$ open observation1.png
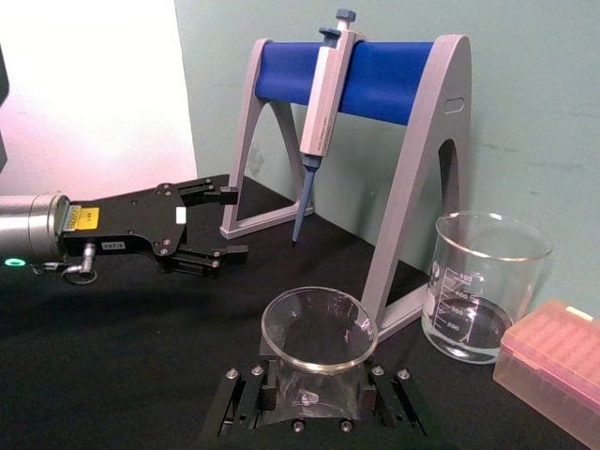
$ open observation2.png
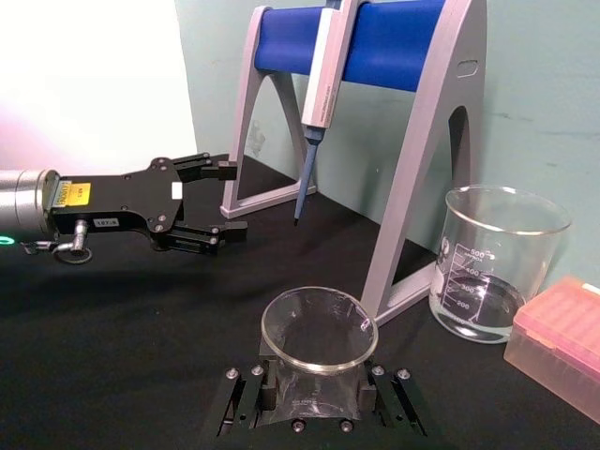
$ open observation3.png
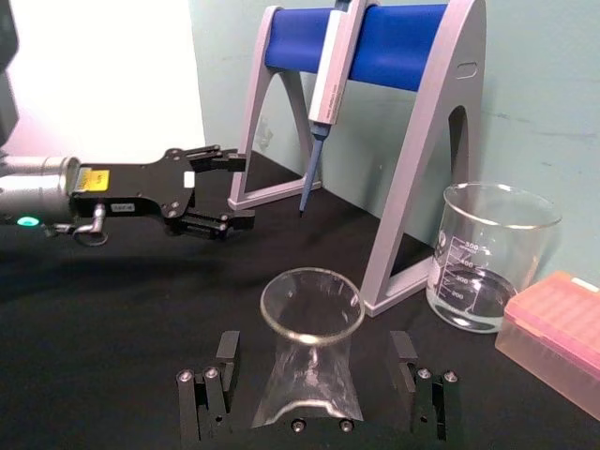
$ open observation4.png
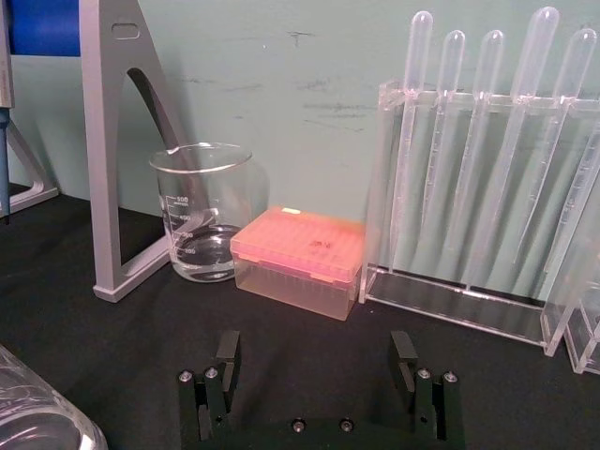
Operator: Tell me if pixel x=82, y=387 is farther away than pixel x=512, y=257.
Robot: No.
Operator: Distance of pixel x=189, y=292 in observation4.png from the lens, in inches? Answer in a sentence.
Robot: The scene depth at pixel x=189, y=292 in observation4.png is 13.8 inches.
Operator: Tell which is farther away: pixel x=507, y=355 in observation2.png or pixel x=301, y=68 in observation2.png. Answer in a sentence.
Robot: Of the pair pixel x=507, y=355 in observation2.png and pixel x=301, y=68 in observation2.png, the one farther out is pixel x=301, y=68 in observation2.png.
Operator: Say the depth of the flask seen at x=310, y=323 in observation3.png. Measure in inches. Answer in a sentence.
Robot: From the look of it, the flask seen at x=310, y=323 in observation3.png is 7.5 inches from the camera.
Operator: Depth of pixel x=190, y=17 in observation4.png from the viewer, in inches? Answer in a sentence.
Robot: Looking through the camera, pixel x=190, y=17 in observation4.png is about 14.2 inches away.
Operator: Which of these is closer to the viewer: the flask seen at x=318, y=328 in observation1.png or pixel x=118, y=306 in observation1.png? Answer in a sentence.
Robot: Weighing the flask seen at x=318, y=328 in observation1.png against pixel x=118, y=306 in observation1.png for camera distance, the nearer is the flask seen at x=318, y=328 in observation1.png.
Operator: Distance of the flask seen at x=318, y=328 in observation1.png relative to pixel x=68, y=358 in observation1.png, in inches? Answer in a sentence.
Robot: Measured in 3D, the distance from pixel x=68, y=358 in observation1.png to the flask seen at x=318, y=328 in observation1.png is 11.4 inches.
